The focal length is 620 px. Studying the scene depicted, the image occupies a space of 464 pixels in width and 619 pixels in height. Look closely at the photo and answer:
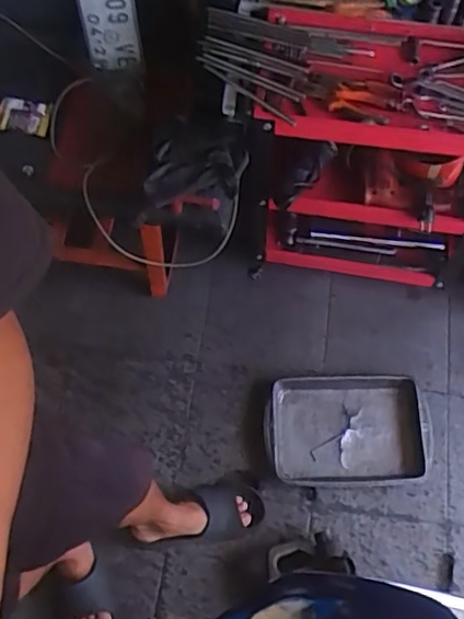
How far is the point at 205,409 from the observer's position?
1397 mm

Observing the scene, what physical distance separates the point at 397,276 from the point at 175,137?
63.5 centimetres

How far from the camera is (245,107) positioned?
1.065m

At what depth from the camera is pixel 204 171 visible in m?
1.124

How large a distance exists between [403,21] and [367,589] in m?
1.010

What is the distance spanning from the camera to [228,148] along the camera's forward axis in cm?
112.4

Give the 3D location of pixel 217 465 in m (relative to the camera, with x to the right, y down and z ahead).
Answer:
(-0.032, 0.342, 1.340)

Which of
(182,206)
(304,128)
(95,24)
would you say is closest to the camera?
(304,128)

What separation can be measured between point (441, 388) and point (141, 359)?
70.2 centimetres

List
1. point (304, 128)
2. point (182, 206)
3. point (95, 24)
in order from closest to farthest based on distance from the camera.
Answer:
1. point (304, 128)
2. point (182, 206)
3. point (95, 24)

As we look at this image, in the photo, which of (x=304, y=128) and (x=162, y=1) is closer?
(x=304, y=128)

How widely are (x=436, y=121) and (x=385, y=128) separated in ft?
0.344

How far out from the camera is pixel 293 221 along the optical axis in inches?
57.44

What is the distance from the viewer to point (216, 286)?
4.890 ft

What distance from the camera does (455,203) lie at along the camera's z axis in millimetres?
1251

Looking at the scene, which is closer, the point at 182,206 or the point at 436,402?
the point at 182,206

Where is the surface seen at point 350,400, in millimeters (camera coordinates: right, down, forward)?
(272, 209, 1390)

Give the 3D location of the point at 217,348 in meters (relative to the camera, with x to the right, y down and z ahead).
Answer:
(-0.034, 0.093, 1.444)

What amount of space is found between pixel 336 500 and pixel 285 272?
562mm

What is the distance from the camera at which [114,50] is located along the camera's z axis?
1.312 meters

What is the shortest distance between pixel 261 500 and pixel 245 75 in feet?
2.764

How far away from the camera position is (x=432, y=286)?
1439mm

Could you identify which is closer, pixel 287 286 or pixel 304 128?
pixel 304 128
